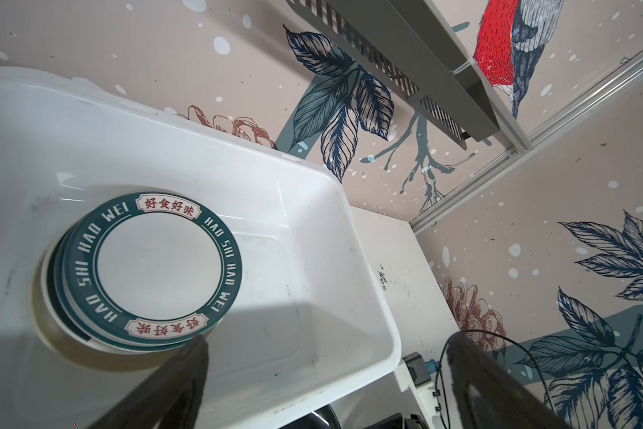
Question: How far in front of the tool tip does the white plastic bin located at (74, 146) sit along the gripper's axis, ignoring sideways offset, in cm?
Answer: Moving straight along its axis, the tool tip reaches the level of the white plastic bin located at (74, 146) after 21.3 cm.

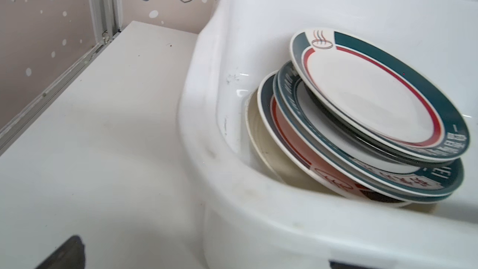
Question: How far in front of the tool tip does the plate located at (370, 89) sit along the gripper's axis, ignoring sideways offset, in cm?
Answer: Moving straight along its axis, the tool tip reaches the level of the plate located at (370, 89) after 18.8 cm.

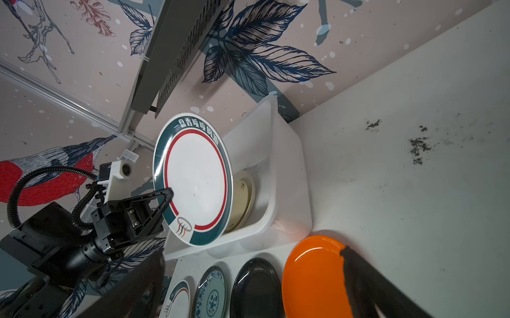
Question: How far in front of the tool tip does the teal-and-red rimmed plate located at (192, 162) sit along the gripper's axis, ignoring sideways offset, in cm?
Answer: Moving straight along its axis, the tool tip reaches the level of the teal-and-red rimmed plate located at (192, 162) after 17.8 cm.

